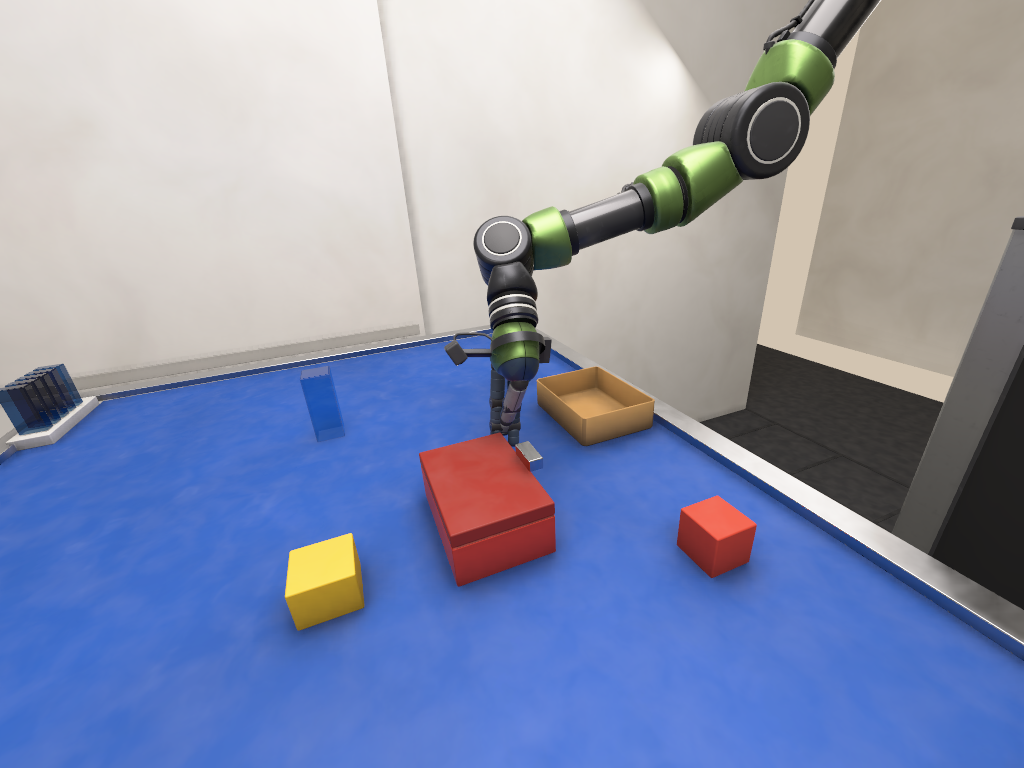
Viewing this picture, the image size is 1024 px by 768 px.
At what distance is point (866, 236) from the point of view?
3.045 metres

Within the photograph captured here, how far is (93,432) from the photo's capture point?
0.795 metres

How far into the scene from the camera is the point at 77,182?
1.127 m

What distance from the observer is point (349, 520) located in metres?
0.530

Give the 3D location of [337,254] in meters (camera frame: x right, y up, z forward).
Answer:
(-0.573, 0.425, 1.413)

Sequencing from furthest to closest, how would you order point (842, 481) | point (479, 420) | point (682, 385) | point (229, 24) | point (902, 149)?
point (902, 149) > point (682, 385) > point (842, 481) > point (229, 24) > point (479, 420)

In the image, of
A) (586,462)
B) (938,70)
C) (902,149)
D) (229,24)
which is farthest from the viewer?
(902,149)

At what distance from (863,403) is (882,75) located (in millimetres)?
2151

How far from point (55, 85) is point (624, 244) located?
178.8 cm

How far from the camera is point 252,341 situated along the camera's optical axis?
141.1 centimetres

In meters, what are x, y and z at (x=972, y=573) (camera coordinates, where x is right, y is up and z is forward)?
(0.757, -0.312, 0.708)

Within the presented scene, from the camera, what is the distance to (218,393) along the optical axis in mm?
931

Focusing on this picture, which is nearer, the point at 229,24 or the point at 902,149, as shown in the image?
the point at 229,24

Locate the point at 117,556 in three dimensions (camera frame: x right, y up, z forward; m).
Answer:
(-0.456, -0.199, 0.497)

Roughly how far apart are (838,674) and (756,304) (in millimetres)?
2283

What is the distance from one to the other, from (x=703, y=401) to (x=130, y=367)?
8.096 ft

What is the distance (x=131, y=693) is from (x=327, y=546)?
0.175 meters

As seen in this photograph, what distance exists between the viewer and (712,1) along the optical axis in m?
1.616

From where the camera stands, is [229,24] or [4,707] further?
[229,24]

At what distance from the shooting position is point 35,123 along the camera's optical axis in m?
1.063

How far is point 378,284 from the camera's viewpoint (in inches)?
58.79

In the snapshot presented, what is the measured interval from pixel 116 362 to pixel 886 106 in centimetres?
428.6
